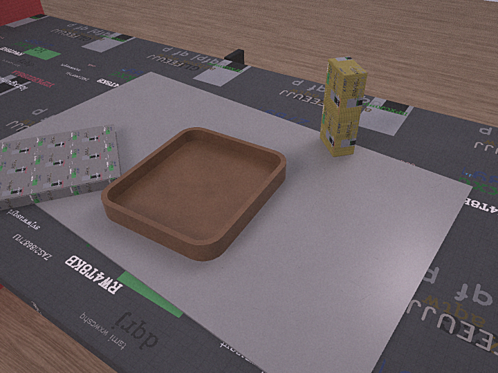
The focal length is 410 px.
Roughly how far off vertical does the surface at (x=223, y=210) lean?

~90 degrees.

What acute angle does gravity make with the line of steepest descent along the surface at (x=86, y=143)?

~90 degrees.

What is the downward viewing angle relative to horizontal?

~39 degrees.

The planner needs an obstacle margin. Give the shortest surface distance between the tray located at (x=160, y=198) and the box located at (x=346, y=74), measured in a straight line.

~8.5 cm.

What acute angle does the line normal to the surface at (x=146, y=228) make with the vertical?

~90 degrees.

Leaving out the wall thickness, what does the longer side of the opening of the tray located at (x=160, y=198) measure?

~19.7 cm.

